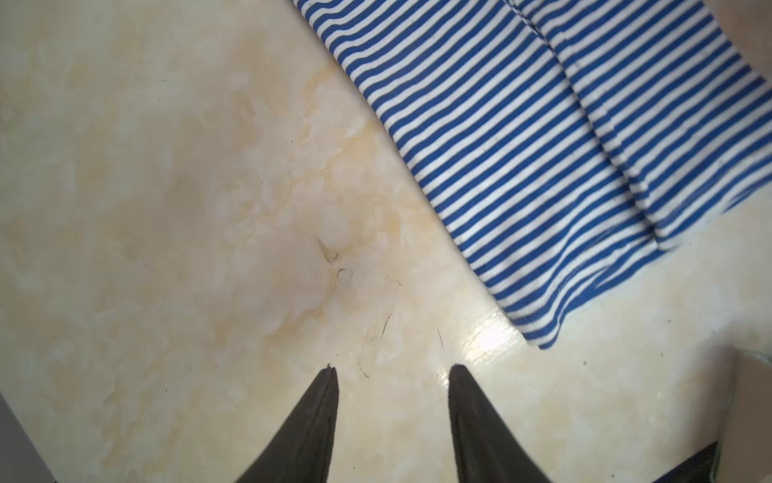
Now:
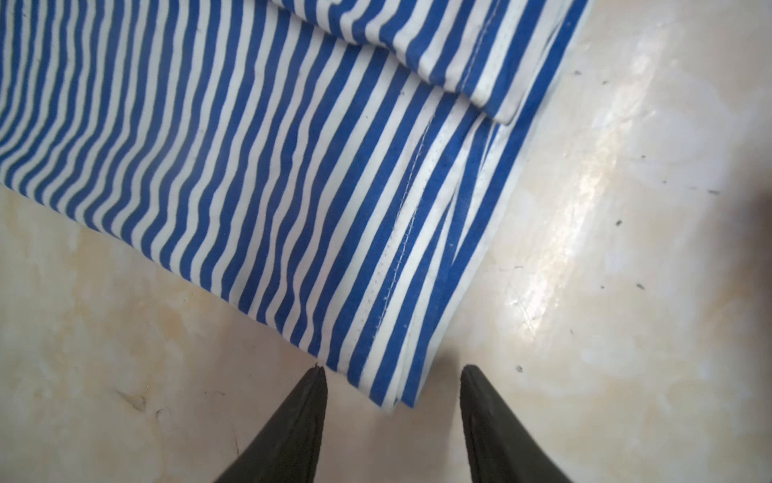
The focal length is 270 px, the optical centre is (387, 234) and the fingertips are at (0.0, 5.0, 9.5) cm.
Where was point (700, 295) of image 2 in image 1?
[684, 373]
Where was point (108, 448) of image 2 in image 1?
[284, 272]
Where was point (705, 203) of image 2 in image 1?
[708, 334]
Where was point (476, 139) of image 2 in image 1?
[638, 244]
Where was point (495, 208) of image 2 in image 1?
[623, 279]
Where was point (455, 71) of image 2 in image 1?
[660, 215]
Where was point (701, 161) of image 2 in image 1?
[716, 316]
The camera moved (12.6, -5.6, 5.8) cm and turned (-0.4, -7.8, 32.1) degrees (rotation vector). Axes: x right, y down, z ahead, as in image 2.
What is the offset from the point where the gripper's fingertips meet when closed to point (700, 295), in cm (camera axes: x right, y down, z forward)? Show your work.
Match in image 1: (684, 373)
Lens distortion: small, but non-square pixels can throw off triangulation
Estimated depth ≈ 8.7 cm
Right of the camera = (x - centre x) · depth / focal length = (700 - 387) · 8.7 / 270 = 10.1 cm
Down from the camera = (y - centre y) · depth / focal length = (295 - 234) · 8.7 / 270 = 2.0 cm
Offset = (right, down, depth) - fingertips = (10.1, 2.0, 8.7) - (0.0, 5.0, 9.5) = (10.1, -3.0, -0.8) cm
Between the fingers? no
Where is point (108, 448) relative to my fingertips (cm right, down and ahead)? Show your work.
Match in image 1: (284, 272)
Lens distortion: small
Without the rotation = (284, 272) rotated by (0.4, 7.8, -32.1) degrees = (356, 306)
Shift in x = 356 - 108 = 248 px
Pixels from centre = 356 - 387 = -31 px
Depth = (focal length · move right - pixels from centre · move ahead) / shift = (270 · 12.6 - (-31) · 5.8) / 248 = (3402 - (-179.8)) / 248 = 3581.8 / 248 = 14.4 cm
Right of the camera ≈ -14.9 cm
Down from the camera ≈ 10.7 cm
Offset = (right, down, depth) - fingertips = (-14.9, 10.7, 14.4) - (0.0, 5.0, 9.5) = (-14.9, 5.7, 4.9) cm
Between the fingers? no
